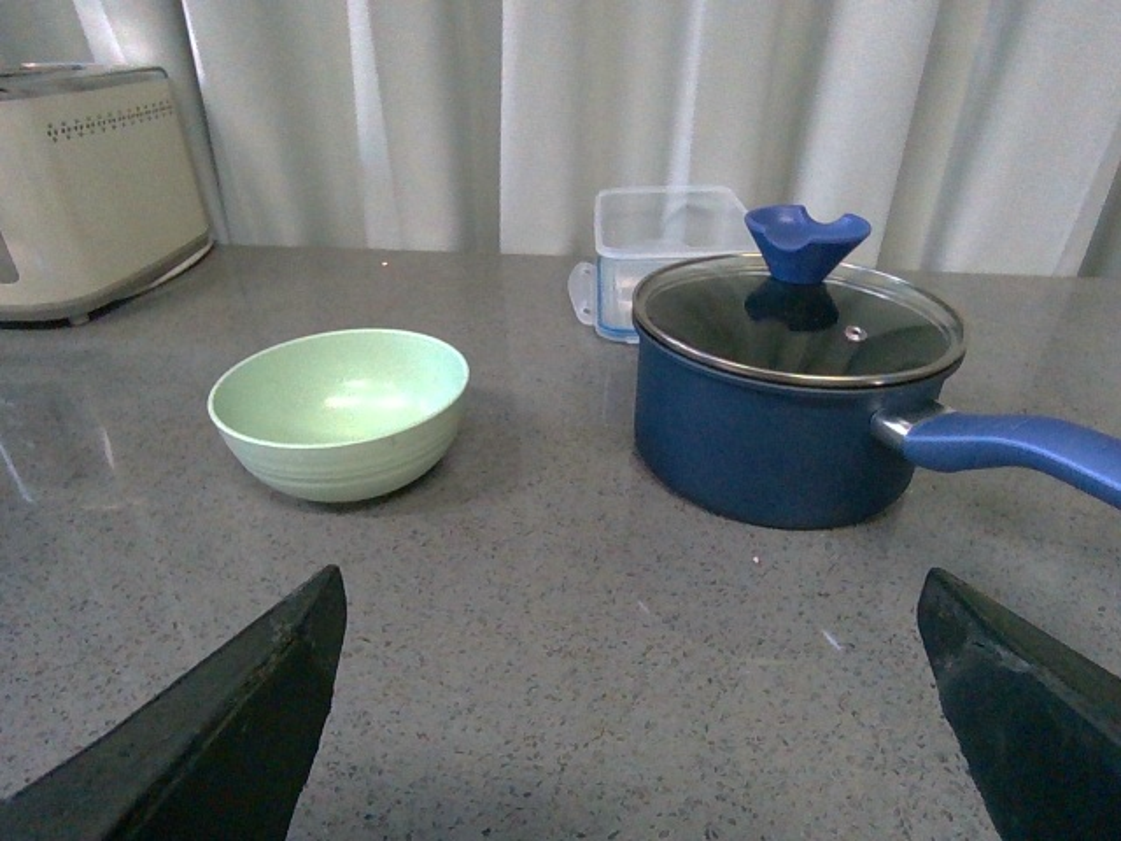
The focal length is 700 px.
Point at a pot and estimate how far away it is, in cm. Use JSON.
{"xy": [789, 410], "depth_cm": 30.9}
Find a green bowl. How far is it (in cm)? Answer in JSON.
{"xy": [338, 410], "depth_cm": 42.3}
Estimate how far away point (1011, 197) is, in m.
0.673
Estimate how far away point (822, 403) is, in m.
0.304
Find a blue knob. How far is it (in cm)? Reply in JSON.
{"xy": [808, 244], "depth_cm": 33.1}
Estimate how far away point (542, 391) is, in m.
0.478
